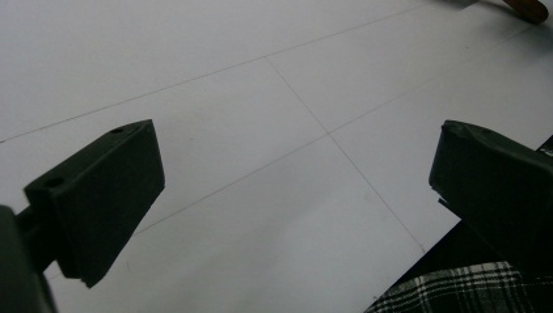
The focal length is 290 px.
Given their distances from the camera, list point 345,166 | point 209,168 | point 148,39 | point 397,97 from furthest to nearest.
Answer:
point 397,97
point 148,39
point 345,166
point 209,168

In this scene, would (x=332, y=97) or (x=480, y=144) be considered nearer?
(x=480, y=144)

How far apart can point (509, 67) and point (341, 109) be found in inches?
9.26

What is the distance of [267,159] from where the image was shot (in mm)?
203

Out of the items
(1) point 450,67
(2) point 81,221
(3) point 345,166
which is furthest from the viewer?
(1) point 450,67

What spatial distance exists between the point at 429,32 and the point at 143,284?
14.55 inches

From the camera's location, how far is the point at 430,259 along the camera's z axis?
193 mm

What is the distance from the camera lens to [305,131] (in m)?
0.222

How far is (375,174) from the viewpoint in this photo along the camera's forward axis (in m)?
0.215

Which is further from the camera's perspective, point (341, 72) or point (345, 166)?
point (341, 72)

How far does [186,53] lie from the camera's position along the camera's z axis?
23.9 centimetres

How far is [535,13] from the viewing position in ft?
1.245

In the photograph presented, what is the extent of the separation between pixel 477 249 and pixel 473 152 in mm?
166

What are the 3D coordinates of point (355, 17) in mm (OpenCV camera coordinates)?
(87, -153, 312)

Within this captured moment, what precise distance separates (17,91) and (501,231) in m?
0.269

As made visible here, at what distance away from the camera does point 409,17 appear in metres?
0.333

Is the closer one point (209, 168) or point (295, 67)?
point (209, 168)

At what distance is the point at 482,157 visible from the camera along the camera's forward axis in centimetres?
7.5

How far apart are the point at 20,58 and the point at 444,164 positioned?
274mm

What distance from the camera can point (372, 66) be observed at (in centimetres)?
27.6

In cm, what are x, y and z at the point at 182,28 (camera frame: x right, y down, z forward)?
(-8.3, -11.4, 25.2)

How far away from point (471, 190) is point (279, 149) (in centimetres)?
14.1

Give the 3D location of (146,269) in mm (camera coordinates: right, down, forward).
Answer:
(-71, 62, 154)
